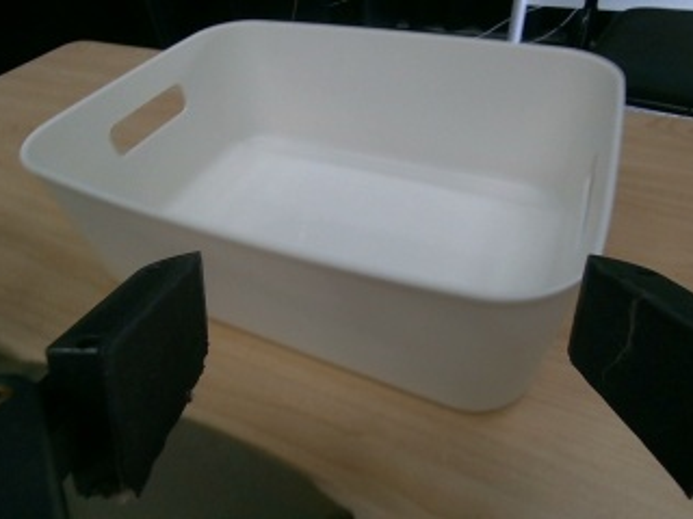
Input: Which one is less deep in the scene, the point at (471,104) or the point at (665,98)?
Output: I'd say the point at (471,104).
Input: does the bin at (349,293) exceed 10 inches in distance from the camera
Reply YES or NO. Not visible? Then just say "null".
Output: NO.
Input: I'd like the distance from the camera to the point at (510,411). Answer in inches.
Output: Close to 8.6 inches.
